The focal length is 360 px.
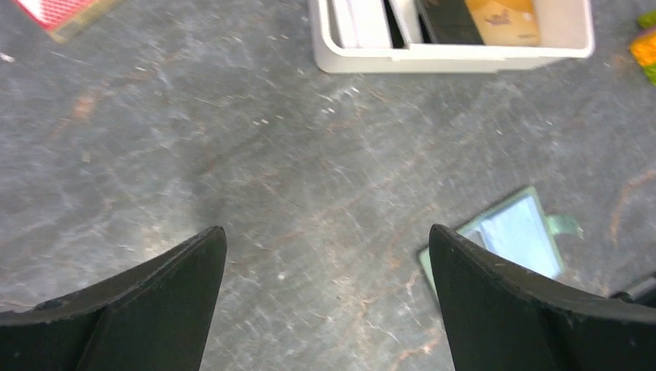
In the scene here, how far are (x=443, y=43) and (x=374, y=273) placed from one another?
0.218m

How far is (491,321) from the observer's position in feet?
0.298

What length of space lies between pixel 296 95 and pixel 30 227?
0.729ft

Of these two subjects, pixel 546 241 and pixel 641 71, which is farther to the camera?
pixel 641 71

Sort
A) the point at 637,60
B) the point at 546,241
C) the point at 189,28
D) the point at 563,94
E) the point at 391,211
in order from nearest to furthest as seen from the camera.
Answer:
1. the point at 189,28
2. the point at 391,211
3. the point at 546,241
4. the point at 563,94
5. the point at 637,60

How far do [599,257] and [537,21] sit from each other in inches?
11.01

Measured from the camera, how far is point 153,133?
28.3cm

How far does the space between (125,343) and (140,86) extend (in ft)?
0.837

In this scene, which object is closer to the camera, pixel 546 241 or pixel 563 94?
pixel 546 241

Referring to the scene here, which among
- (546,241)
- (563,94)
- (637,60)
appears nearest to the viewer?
(546,241)

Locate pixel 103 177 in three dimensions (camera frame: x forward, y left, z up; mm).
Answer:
(271, 168, 6)

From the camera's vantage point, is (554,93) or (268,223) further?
(554,93)

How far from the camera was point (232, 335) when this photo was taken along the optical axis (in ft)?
0.963

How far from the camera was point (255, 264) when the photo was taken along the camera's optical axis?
0.302 meters

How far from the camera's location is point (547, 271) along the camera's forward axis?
38.5 cm

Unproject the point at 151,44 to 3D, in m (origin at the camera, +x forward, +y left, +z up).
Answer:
(0.285, 0.139, 0.111)

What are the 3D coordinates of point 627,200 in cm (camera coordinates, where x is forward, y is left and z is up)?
(43.8, -36.7, -1.8)

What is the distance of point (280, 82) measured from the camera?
0.315 m

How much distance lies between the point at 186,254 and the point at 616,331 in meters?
0.102

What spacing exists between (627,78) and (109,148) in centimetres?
57.7

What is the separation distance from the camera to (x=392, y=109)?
1.136ft

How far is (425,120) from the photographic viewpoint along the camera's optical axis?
357 mm

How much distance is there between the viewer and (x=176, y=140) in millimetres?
288
